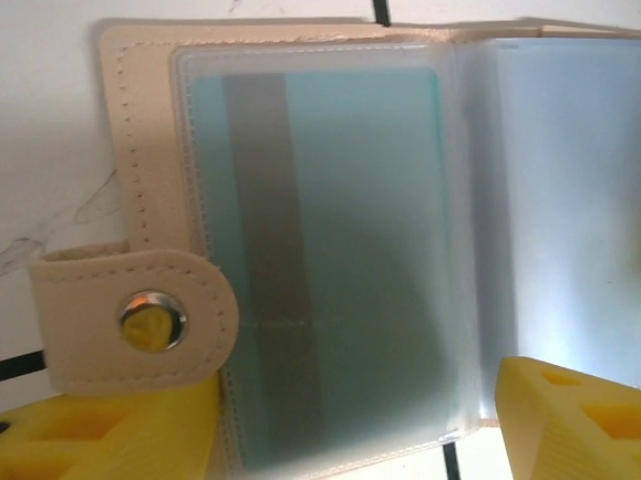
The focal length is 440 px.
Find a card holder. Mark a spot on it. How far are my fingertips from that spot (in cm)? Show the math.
Where the fingertips would meet: at (358, 376), depth ≈ 9.4 cm
Card holder: at (422, 204), depth ≈ 10.2 cm
Ahead = object depth - fingertip depth = 10.2 - 9.4 = 0.8 cm
Right of the fingertips ≈ 1.5 cm
Down from the fingertips ≈ -3.7 cm
Total distance = √(ahead² + right² + down²) = √(0.8² + 1.5² + (-3.7)²) = 4.1 cm
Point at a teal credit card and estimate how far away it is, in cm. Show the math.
Pixel: (321, 165)
Opposite edges: (310, 72), (347, 445)
Apparent size = √((347 - 310)² + (445 - 72)²) = 375 px
True size ≈ 8.6 cm
Distance = focal length · true size / apparent size = 440 · 8.6 / 375 = 10.1 cm
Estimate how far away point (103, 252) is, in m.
0.087
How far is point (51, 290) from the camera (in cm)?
6.6
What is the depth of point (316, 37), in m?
0.098
